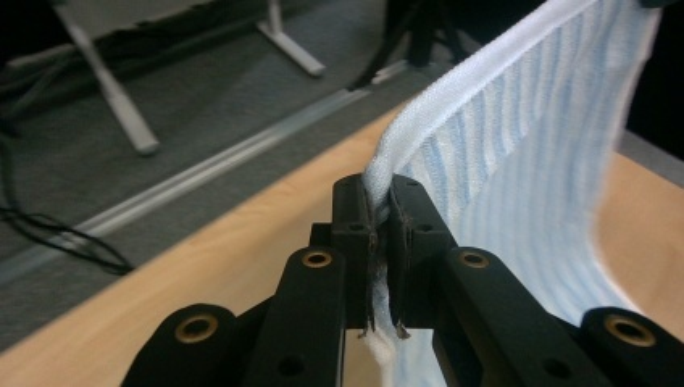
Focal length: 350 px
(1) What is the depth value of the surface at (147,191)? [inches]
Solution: 48.6 in
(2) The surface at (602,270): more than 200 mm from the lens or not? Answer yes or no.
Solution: yes
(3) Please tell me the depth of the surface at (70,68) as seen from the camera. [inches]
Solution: 64.6 in
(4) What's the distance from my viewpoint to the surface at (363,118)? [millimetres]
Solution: 1462 mm
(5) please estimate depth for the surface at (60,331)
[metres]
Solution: 0.318 m
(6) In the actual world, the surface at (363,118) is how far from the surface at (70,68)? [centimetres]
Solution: 141.5 cm
